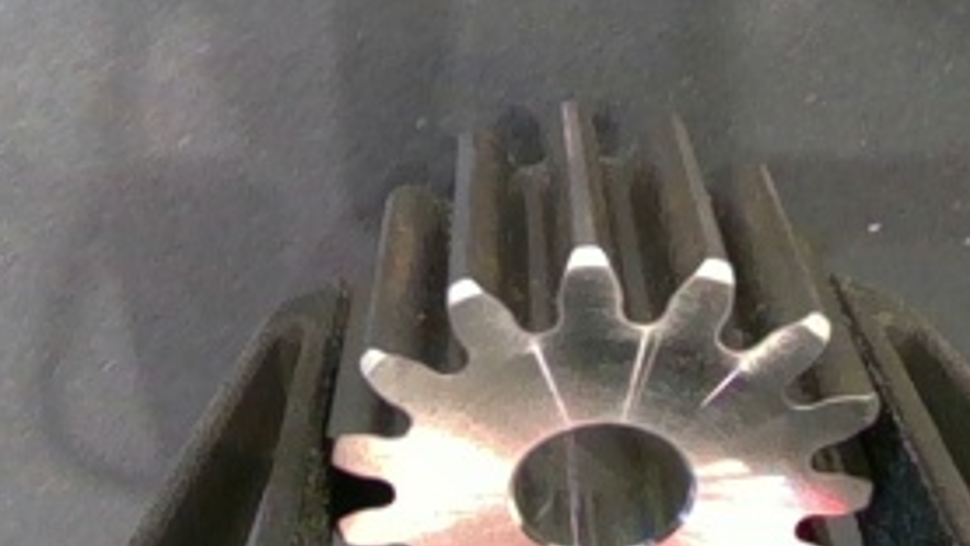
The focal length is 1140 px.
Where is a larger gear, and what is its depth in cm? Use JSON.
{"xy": [614, 488], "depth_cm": 10.7}
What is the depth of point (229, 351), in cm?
14.8
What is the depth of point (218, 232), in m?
0.138
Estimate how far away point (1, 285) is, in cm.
14.3
